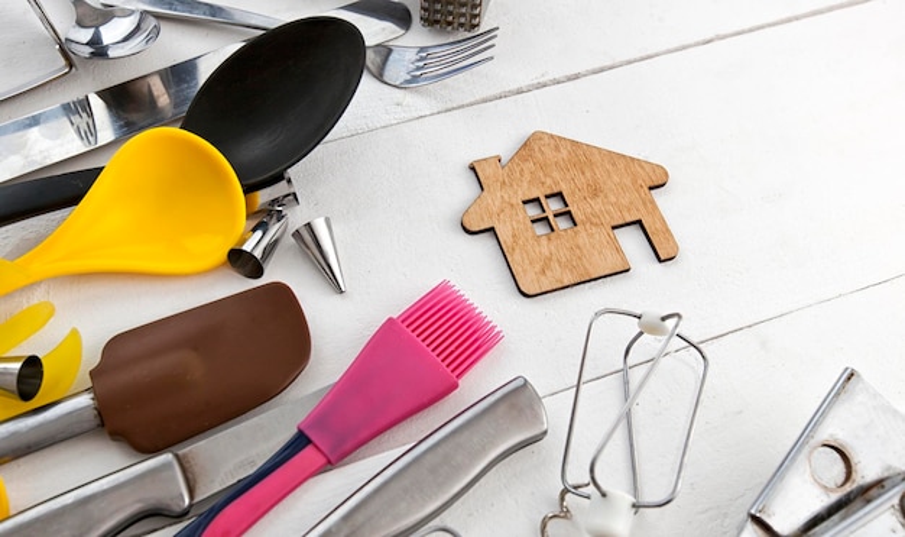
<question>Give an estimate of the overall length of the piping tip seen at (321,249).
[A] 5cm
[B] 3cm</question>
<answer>B</answer>
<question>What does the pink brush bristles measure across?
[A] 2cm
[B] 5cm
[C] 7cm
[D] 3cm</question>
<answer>D</answer>
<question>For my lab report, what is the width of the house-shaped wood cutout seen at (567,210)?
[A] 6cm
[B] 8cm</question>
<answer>B</answer>
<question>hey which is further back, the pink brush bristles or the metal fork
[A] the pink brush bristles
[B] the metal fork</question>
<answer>B</answer>
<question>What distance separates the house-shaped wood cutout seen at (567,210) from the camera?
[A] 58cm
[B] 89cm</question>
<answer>A</answer>
